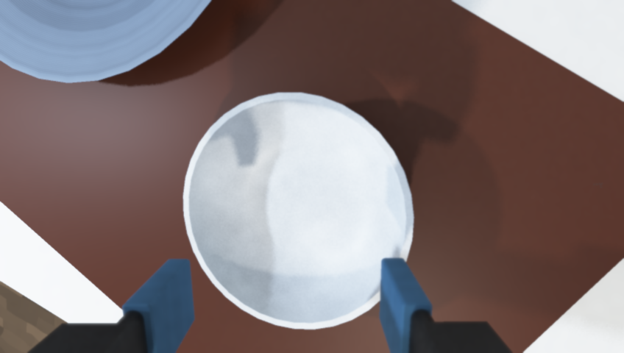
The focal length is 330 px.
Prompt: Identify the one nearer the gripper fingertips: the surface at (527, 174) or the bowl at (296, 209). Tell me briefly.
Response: Closest is the bowl at (296, 209).

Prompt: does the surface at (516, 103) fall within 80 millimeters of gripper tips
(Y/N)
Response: N

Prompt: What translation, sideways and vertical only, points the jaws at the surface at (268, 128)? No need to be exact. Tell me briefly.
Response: Shift it 14 millimeters to the left and 53 millimeters up.

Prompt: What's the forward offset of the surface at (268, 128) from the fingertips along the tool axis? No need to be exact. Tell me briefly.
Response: About 63 millimeters.

